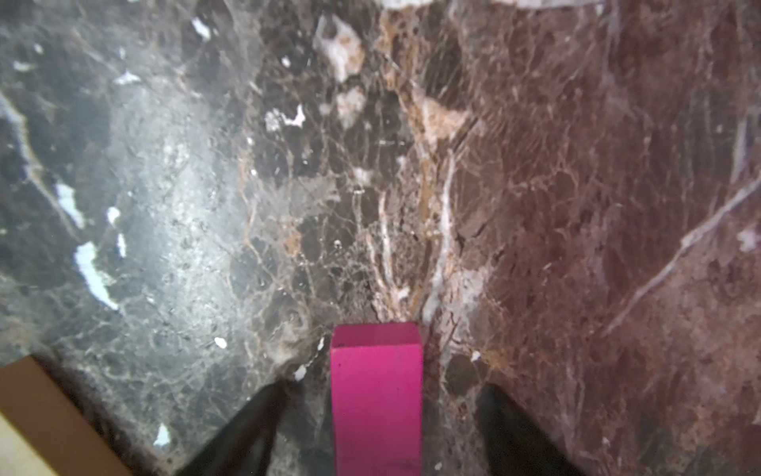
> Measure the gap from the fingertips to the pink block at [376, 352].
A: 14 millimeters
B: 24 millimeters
B: 24 millimeters
